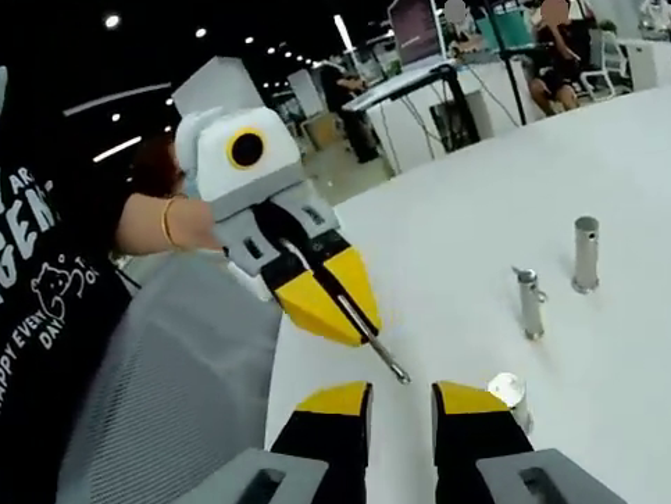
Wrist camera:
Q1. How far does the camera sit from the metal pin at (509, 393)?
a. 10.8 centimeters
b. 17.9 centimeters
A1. a.

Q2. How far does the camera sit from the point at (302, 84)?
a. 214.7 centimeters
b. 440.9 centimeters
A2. b.

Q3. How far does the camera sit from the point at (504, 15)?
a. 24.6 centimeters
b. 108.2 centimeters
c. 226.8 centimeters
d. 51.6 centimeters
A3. b.

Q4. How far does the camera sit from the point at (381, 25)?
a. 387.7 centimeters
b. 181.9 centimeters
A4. a.

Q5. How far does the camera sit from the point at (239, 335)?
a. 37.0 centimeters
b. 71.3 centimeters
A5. a.

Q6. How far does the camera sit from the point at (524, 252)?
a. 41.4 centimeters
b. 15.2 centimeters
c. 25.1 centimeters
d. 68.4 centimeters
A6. c.

